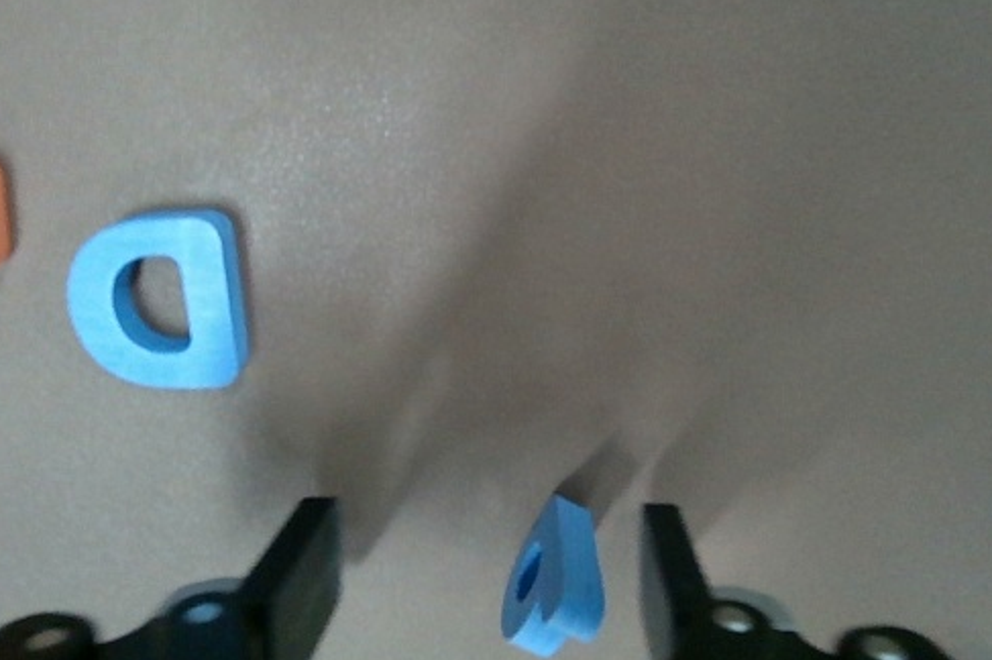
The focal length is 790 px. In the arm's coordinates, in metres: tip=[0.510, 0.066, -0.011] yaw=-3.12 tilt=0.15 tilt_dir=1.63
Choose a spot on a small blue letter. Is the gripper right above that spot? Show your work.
Small blue letter: pixel (553, 579)
Spot straight below the gripper: (488, 559)
Offset right in the picture ≈ 0.013 m
Offset up in the picture ≈ 0.015 m (as if seen from straight overhead; perspective puts the point's pixel below the landing spot)
Picture right, in the arm's axes = (cos(yaw), sin(yaw)) = (cos(-3.12), sin(-3.12)) = (-1.000, -0.022)
Picture up, in the arm's axes = (-sin(yaw), cos(yaw)) = (0.022, -1.000)
Move = offset right · picture right + offset up · picture up = 0.013 · (-1.000, -0.022) + 0.015 · (0.022, -1.000) = (-0.013, -0.015) m
Target = tip + move = (0.510, 0.066) + (-0.013, -0.015) = (0.497, 0.051) m
Length of the move = √((-0.013)² + (-0.015)²) = 0.01985 m
Lined up (within 0.02 m)? 0.01985 < 0.02, so yes
